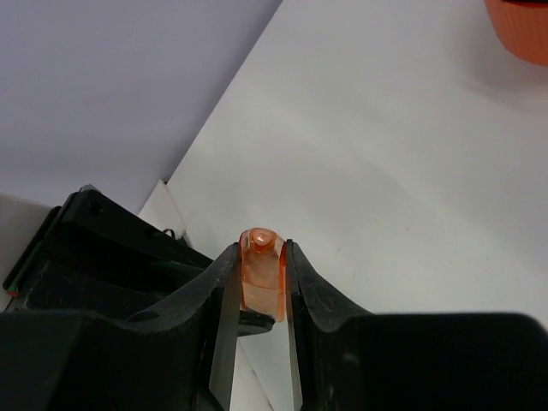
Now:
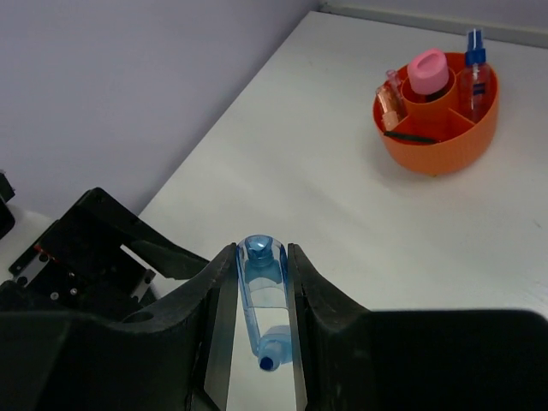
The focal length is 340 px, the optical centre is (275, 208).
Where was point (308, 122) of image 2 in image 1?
[368, 21]
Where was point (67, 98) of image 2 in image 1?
[70, 33]
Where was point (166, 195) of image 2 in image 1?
[203, 142]
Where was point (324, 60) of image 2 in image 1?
out of view
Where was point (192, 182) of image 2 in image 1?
[228, 124]
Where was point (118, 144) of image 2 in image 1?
[141, 86]
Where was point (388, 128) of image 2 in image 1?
out of view
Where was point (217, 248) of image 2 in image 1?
[257, 202]
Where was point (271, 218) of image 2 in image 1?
[321, 160]
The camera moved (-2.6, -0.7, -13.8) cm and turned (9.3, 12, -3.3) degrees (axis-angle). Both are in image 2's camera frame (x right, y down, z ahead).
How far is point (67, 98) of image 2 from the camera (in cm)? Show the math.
Same point in image 1: (70, 33)
Lens distortion: small
With the camera's turn undone = (70, 33) rotated by (-9.3, -12, 3.3) degrees = (-10, 63)
Parallax in x = -10 - 67 = -77 px
Pixels from centre = -10 - 275 = -285 px
Depth = (focal length * move right - pixels from centre * move ahead) / parallax = (340 * (-2.6) - (-285) * (-13.8)) / (-77) = (-884 - 3933) / (-77) = -4817 / (-77) = 62.6 cm
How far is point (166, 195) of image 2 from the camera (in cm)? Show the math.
Same point in image 1: (203, 142)
Lens distortion: small
With the camera's turn undone = (203, 142) rotated by (-9.3, -12, 3.3) degrees = (129, 189)
Parallax in x = 129 - 166 = -37 px
Pixels from centre = 129 - 275 = -146 px
Depth = (focal length * move right - pixels from centre * move ahead) / parallax = (340 * (-2.6) - (-146) * (-13.8)) / (-37) = (-884 - 2014.8) / (-37) = -2898.8 / (-37) = 78.3 cm
